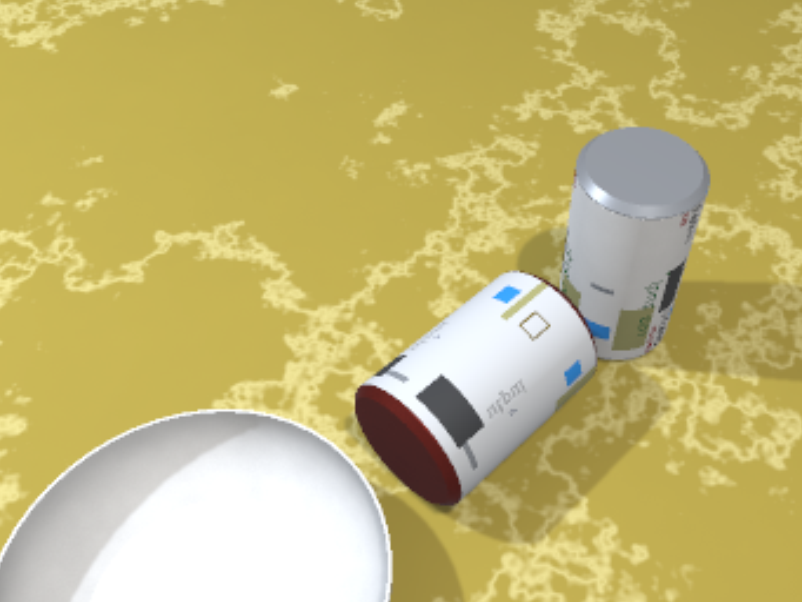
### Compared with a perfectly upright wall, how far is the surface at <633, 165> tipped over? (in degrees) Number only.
90

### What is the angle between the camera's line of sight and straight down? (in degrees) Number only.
40

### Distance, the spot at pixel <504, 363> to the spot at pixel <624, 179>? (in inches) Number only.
4

